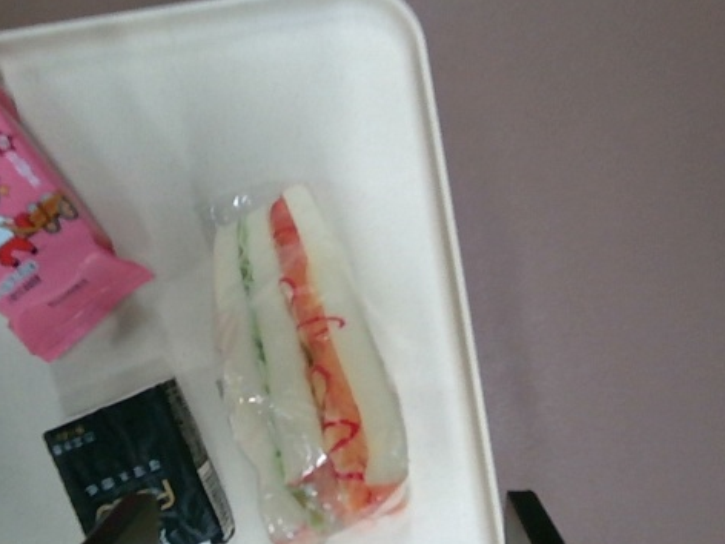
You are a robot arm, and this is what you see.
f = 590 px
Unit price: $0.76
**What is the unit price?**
The unit price is $0.76.

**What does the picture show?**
A wrapped sandwich, a pink packet and a small black carton sit on a white tray.

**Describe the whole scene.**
A pale tray with rounded corners rests on a plain greyish-mauve surface. On it are a sandwich in clear wrapping, a pink packet with cartoon pictures and a small black carton. Dark gripper tips show at the bottom edge.

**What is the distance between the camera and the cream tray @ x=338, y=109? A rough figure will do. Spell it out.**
Two hundred seventy-three millimetres.

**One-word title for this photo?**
Snacks

